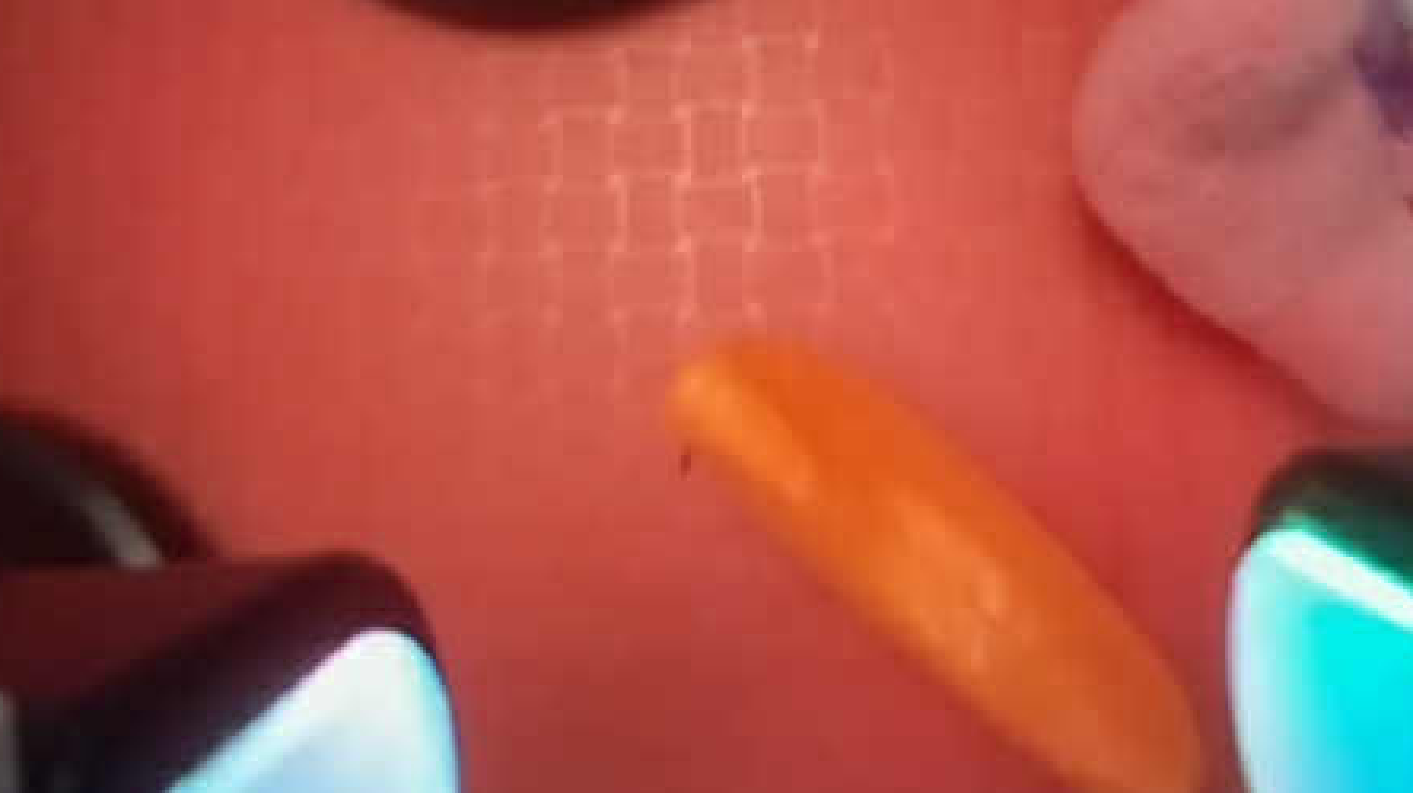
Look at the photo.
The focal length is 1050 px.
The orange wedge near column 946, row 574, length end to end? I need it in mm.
Around 59 millimetres, longest side.
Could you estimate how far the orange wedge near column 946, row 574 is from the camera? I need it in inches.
I'd estimate 4.0 inches.
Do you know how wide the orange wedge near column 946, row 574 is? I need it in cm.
2.0 centimetres wide.
